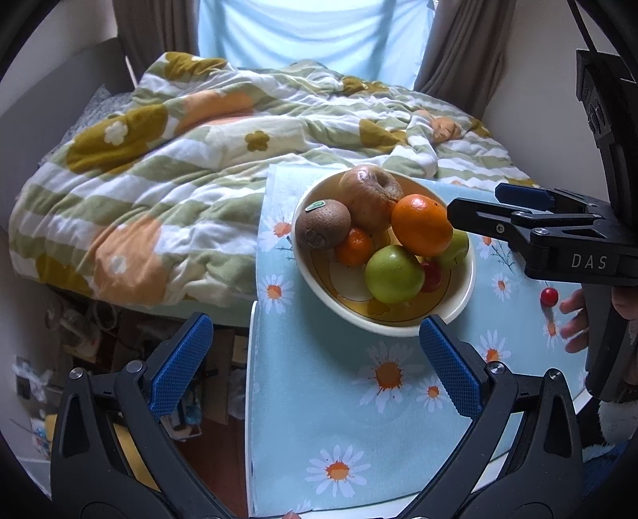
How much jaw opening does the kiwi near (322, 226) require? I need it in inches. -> Something like 1.9 inches.
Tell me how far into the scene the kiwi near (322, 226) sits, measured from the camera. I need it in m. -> Its depth is about 0.198 metres.
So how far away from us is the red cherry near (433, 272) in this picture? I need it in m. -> Approximately 0.219 metres.
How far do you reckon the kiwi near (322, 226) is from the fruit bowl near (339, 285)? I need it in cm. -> roughly 6.5 centimetres
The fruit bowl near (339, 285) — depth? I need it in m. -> Looks like 0.230 metres.
